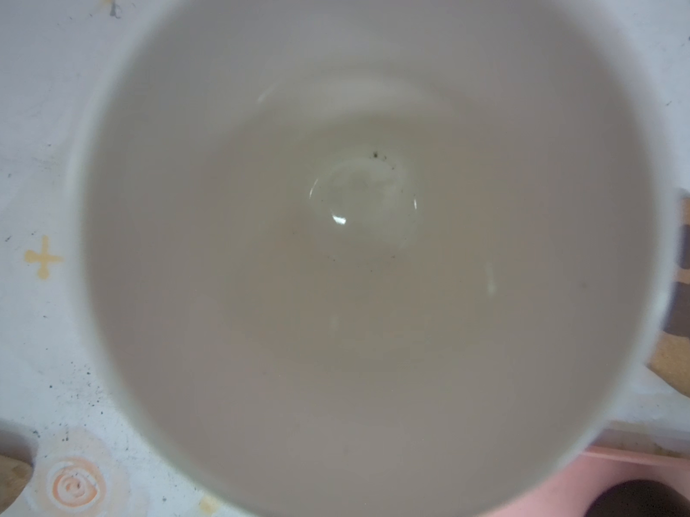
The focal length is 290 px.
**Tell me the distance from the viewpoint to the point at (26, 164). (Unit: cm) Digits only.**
17.5

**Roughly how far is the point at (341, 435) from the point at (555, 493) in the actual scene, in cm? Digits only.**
19.4

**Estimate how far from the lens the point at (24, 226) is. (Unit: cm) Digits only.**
17.8

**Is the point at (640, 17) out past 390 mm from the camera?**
No.

